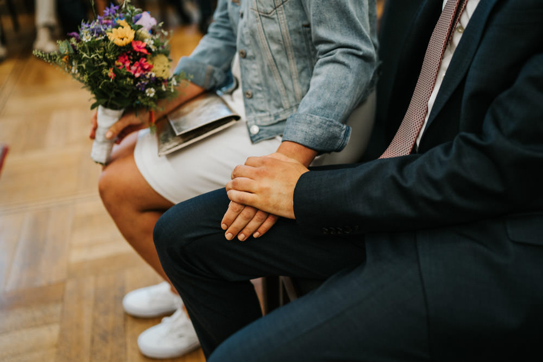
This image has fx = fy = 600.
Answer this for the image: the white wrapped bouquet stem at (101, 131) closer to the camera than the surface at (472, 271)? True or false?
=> false
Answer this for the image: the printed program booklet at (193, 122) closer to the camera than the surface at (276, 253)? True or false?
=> false
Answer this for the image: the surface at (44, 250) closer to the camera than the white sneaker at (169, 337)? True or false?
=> false
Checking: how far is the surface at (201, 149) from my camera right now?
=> about 134.2 centimetres
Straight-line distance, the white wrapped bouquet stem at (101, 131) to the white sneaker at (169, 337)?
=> about 53.4 centimetres
